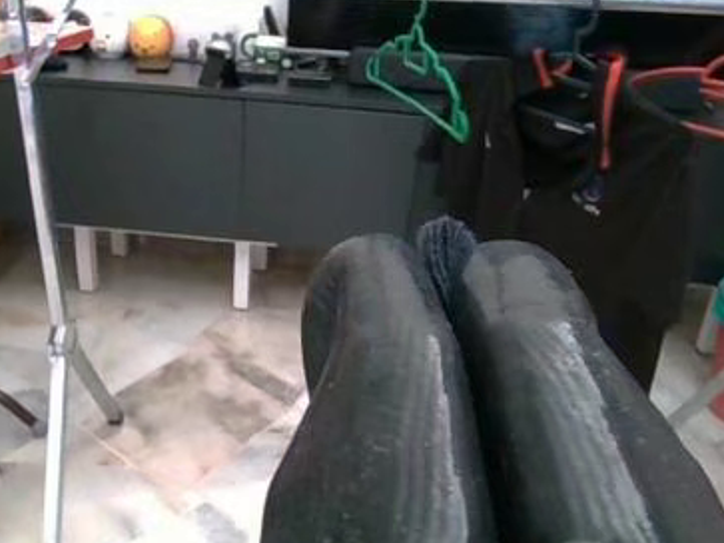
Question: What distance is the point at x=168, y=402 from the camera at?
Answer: Approx. 153 cm.

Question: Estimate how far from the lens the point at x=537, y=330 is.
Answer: Approx. 7 cm.

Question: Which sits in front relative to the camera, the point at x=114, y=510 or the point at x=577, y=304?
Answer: The point at x=577, y=304.

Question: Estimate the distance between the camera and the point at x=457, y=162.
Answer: Approx. 121 cm.

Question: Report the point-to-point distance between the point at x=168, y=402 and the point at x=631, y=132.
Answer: Approx. 98 cm.

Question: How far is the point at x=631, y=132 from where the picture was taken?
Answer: Approx. 102 cm.

